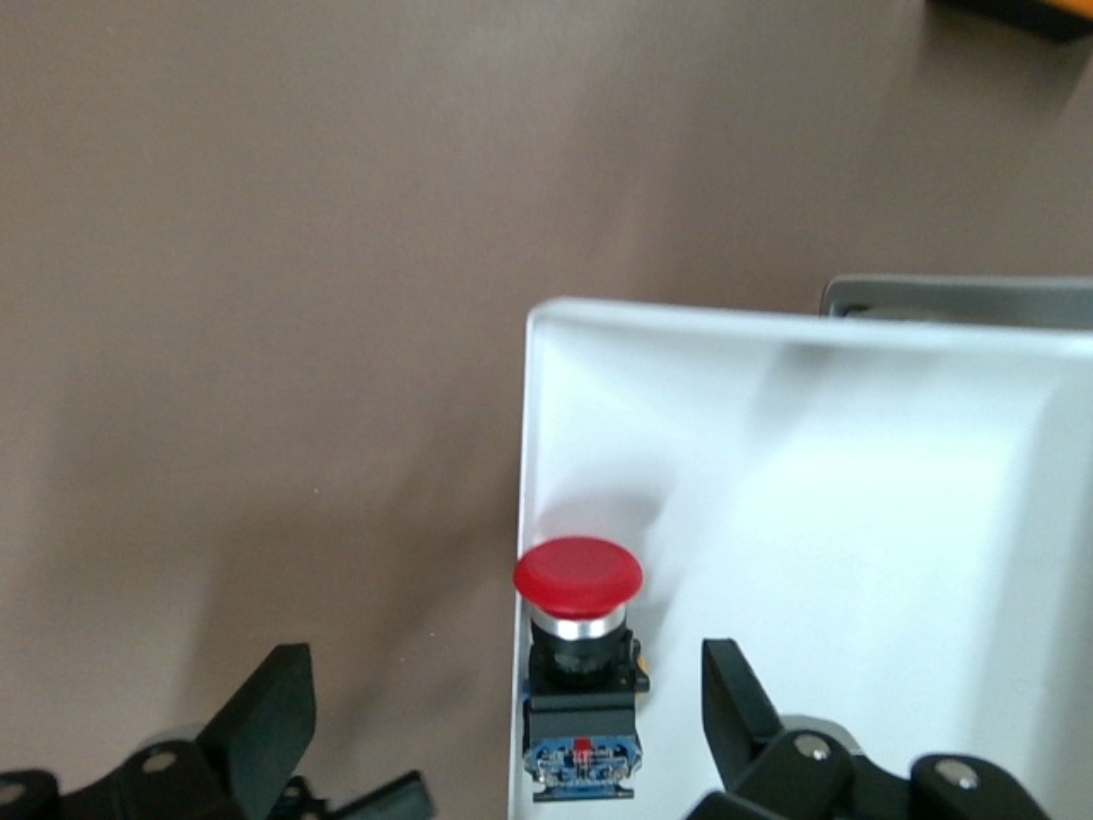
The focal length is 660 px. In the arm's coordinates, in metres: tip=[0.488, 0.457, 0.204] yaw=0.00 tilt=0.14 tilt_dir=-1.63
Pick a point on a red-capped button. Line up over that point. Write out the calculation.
Red-capped button: pixel (578, 579)
Where the gripper would land: (515, 572)
Gap right in the image: about 0.019 m
Gap up in the image: about 0.000 m
Image right, in the arm's axes = (cos(yaw), sin(yaw)) = (cos(0.00), sin(0.00)) = (1.000, 0.000)
Image up, in the arm's axes = (-sin(yaw), cos(yaw)) = (0.000, 1.000)
Move = gap right * image right + gap up * image up = 0.019 * (1.000, 0.000) + 0.000 * (0.000, 1.000) = (0.019, 0.000) m
Goal = tip + move = (0.488, 0.457) + (0.019, 0.000) = (0.507, 0.457) m
Distance to move = sqrt(0.019^2 + 0.000^2) = 0.019 m
Already lined up (within 0.02 m)? 0.019 < 0.02, so yes
